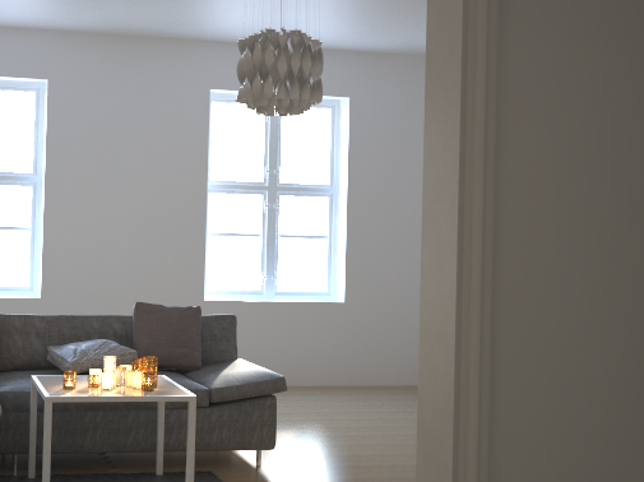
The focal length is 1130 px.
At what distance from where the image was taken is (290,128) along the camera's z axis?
958cm

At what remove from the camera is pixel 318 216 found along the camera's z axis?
9678 millimetres

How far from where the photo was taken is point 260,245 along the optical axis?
9502 millimetres

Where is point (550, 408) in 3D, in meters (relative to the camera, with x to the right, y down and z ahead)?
(0.39, 0.29, 2.00)

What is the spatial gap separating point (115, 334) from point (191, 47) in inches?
128

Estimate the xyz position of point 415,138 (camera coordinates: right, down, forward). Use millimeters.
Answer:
(782, -872, 9687)

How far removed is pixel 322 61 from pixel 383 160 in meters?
5.04

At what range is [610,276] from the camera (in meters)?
2.04

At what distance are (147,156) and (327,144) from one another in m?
1.63

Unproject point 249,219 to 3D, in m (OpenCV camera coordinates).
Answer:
(-0.61, -0.18, 9.47)

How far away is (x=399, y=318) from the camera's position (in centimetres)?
966

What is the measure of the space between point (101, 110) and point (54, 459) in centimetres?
359

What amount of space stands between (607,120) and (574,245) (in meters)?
0.23

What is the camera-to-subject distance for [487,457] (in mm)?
1945

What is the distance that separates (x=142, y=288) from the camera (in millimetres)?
8917

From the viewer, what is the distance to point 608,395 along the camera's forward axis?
204cm

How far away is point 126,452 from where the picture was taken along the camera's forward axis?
19.0ft

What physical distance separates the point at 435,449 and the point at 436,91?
0.63m

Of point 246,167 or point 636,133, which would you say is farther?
point 246,167

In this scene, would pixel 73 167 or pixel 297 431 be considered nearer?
pixel 297 431

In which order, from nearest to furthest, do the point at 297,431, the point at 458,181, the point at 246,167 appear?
1. the point at 458,181
2. the point at 297,431
3. the point at 246,167

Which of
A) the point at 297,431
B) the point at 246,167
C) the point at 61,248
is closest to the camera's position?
the point at 297,431

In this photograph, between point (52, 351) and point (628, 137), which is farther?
point (52, 351)
